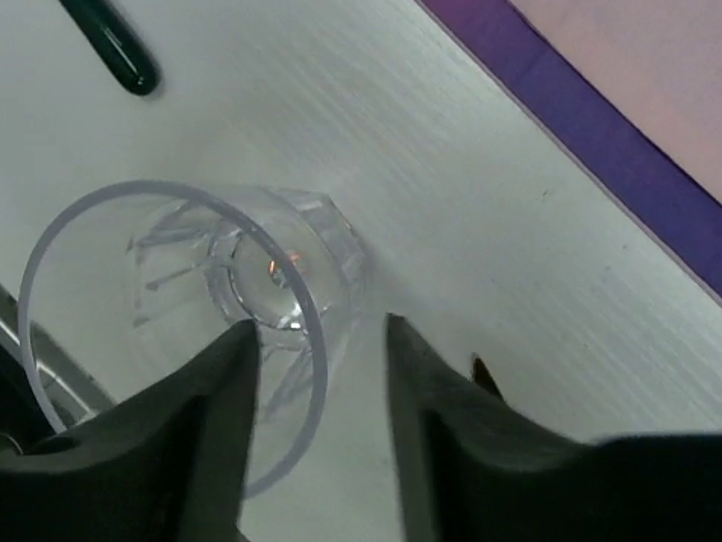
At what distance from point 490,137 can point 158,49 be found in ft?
0.413

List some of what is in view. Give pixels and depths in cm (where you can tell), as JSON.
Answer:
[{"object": "purple hem", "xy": [583, 141], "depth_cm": 19.3}, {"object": "glass", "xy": [158, 295]}]

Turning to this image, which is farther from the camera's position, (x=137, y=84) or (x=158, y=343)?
(x=158, y=343)

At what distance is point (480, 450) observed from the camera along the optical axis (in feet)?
0.235

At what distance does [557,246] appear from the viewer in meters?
0.203

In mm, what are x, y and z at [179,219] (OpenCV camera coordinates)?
(-68, -19, 223)

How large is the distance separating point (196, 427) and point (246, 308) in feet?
0.488

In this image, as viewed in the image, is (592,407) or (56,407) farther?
(56,407)

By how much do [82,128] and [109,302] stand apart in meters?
0.071

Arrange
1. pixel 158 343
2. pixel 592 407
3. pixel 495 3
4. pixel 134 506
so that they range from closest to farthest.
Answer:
pixel 134 506 < pixel 495 3 < pixel 592 407 < pixel 158 343

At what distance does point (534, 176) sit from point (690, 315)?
6.8 centimetres

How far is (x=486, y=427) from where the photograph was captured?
0.082 meters

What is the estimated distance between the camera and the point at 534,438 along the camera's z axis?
7.8cm

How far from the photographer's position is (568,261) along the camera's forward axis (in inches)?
8.00

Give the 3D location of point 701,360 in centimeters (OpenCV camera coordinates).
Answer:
(11.2, 3.0, 20.1)

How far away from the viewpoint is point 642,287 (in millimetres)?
200

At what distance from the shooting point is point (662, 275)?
19.8 cm

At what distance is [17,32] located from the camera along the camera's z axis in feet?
0.751
